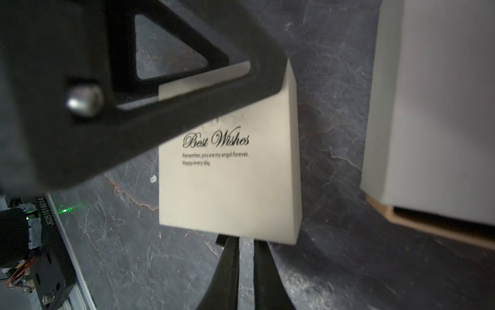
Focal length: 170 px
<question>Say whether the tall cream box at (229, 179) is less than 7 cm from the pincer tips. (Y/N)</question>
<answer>Y</answer>
